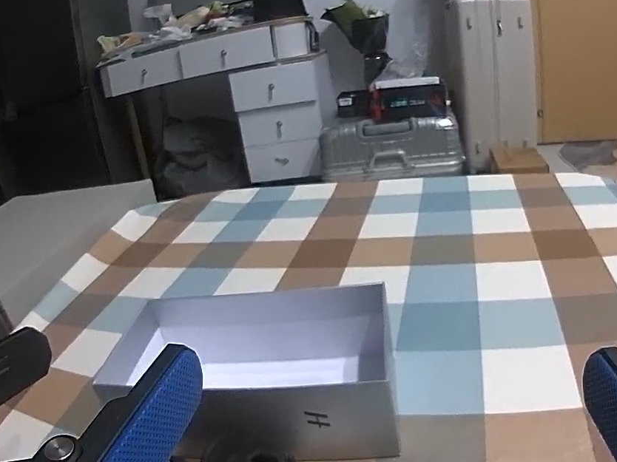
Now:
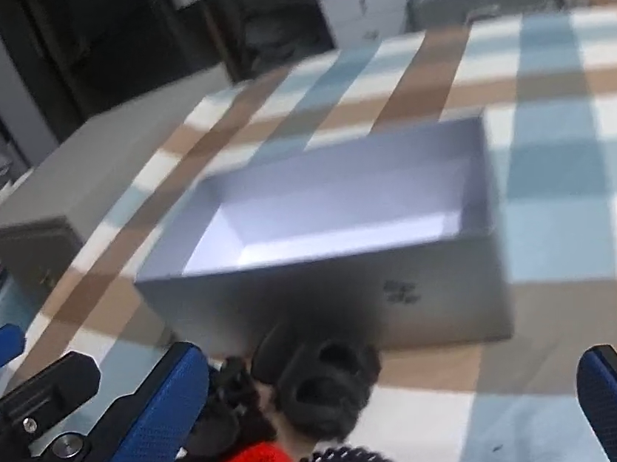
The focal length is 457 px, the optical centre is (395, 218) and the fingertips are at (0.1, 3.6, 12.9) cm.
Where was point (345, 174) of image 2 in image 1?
[266, 319]
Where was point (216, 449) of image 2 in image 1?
out of view
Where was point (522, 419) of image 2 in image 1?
out of view
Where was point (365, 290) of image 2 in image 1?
[285, 416]
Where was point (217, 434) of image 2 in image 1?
out of view
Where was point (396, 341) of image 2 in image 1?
[309, 455]
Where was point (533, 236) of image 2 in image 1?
[418, 380]
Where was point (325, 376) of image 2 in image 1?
out of view
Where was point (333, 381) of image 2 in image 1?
out of view
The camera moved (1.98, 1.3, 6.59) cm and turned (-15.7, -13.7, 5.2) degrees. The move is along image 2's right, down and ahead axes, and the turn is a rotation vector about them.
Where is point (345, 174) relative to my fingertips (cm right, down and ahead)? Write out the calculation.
Match in image 1: (266, 319)
Lens distortion: too large to triangulate
Depth by eye ≈ 26.4 cm
Right of the camera = (x - centre x) * depth / focal length = (345 - 395) * 26.4 / 457 = -2.9 cm
Down from the camera = (y - centre y) * depth / focal length = (174 - 218) * 26.4 / 457 = -2.5 cm
From the fingertips = (right, down, depth) - fingertips = (-2.9, -2.5, 26.4) - (0.1, 3.6, 12.9) = (-3.0, -6.1, 13.5) cm
Would closing now pinch that exact spot? no
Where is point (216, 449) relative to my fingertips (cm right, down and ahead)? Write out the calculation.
Match in image 1: out of view, so can't triangulate
Depth by eye ≈ 17.5 cm
Right of the camera ≈ -8.1 cm
Down from the camera ≈ 10.4 cm
From the fingertips = (right, down, depth) - fingertips = (-8.1, 10.4, 17.5) - (0.1, 3.6, 12.9) = (-8.2, 6.8, 4.6) cm
Would closing now pinch that exact spot? no
